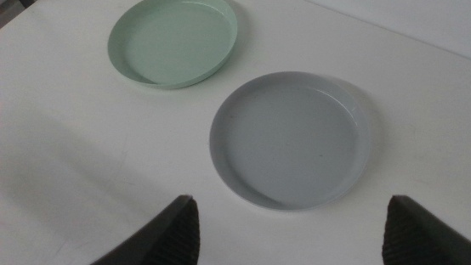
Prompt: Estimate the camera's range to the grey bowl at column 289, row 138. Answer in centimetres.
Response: The camera is 45.1 centimetres from the grey bowl at column 289, row 138.

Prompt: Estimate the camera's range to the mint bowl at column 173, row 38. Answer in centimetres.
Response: The camera is 56.3 centimetres from the mint bowl at column 173, row 38.

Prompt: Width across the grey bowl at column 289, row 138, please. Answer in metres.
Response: Around 0.184 metres across.

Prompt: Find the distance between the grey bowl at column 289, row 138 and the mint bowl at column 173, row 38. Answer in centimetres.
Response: Around 24.4 centimetres, point to point.

